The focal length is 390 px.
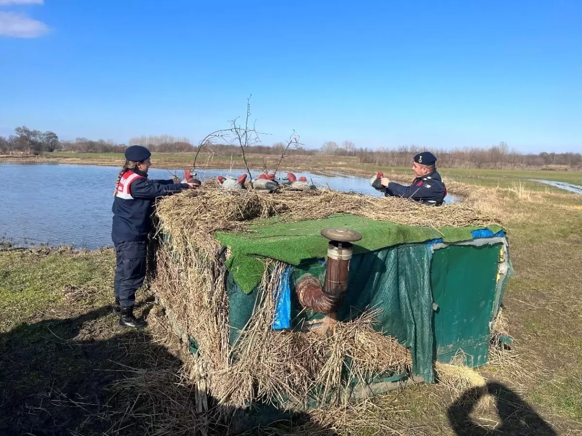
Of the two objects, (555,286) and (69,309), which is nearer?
(69,309)

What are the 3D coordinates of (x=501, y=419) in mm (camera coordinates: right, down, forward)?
(2153, 2068, 4016)

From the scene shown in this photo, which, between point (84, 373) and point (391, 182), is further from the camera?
point (391, 182)

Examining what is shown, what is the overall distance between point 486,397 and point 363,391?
1.41m

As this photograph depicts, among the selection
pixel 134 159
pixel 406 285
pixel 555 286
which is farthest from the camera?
pixel 555 286

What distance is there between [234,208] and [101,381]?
238 centimetres

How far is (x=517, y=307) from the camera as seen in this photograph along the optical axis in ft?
23.1

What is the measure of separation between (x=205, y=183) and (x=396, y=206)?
264 centimetres

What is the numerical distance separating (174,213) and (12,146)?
85.3 meters

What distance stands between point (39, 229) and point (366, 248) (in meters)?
13.9

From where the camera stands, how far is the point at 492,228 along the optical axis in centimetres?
455

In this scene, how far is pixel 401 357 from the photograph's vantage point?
413cm

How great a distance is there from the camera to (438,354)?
4.51m

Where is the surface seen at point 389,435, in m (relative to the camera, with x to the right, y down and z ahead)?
(0.91, 2.02, 3.63)

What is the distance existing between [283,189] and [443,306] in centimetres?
269

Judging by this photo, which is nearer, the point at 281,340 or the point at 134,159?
the point at 281,340

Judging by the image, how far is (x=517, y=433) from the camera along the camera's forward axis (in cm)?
383

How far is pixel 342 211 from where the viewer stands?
4988 millimetres

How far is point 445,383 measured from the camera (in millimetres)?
4375

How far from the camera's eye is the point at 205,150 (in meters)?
7.56

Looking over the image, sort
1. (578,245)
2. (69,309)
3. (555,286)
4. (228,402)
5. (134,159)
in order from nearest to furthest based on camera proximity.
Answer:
(228,402)
(134,159)
(69,309)
(555,286)
(578,245)

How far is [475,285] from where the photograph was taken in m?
4.63

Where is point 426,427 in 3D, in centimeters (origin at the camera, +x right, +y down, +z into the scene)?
(131, 202, 379)
